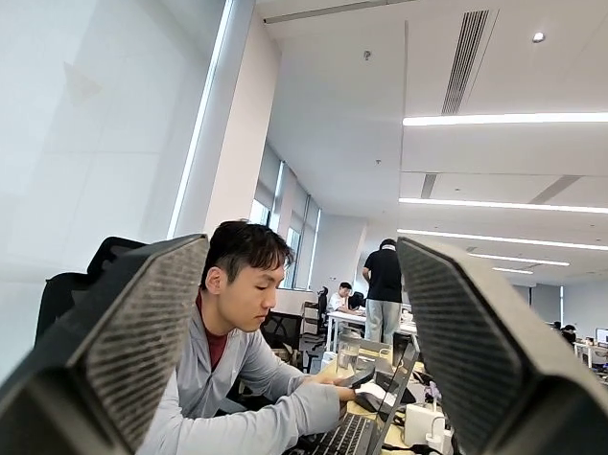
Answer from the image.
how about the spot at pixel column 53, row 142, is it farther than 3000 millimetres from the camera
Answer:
No.
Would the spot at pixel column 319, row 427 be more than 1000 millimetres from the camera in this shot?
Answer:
No.
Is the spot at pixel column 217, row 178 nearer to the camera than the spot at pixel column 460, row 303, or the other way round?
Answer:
The spot at pixel column 460, row 303.
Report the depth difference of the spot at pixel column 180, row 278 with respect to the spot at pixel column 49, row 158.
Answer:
-1037 millimetres.
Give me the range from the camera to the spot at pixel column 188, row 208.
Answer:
1564 millimetres.
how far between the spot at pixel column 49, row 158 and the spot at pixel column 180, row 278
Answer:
1430 millimetres.
